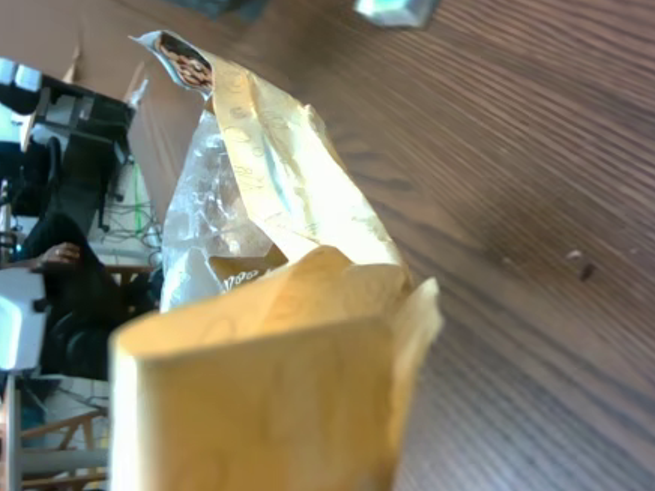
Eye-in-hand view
Which lies at the greater depth: the spot at pixel [308, 341] or the spot at pixel [555, 98]?

the spot at pixel [555, 98]

What is the distance between the camera and the spot at pixel [8, 482], in centimeters?

about 126.3 centimetres

Who is nearer to the camera, the spot at pixel [562, 44] or the spot at pixel [473, 57]?

the spot at pixel [562, 44]

What's the camera's distance to the spot at pixel [586, 180], in centimeters?

about 23.5 centimetres

How far off is the spot at pixel [574, 239] from whoever took this picture, in centimeters?

about 23.4 centimetres

Calculate the distance from the spot at pixel [555, 98] to the spot at pixel [8, 482]. Use centimeters.

about 160.0 centimetres

